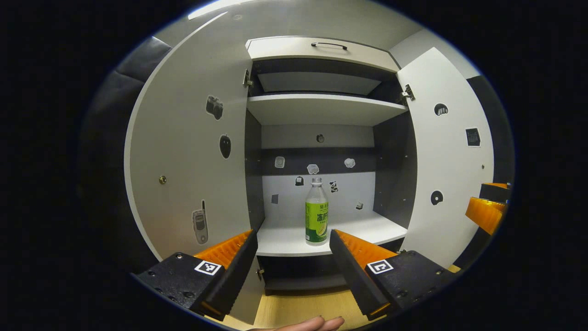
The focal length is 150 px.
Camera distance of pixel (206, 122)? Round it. It's 16 cm away.
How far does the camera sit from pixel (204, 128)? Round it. Roughly 15 cm.
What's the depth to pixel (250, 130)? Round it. It's 40 cm away.
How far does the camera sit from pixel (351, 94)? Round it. That's 57 cm.
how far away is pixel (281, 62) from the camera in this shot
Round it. Somewhere near 33 cm.
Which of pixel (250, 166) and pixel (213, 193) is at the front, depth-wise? It's pixel (213, 193).
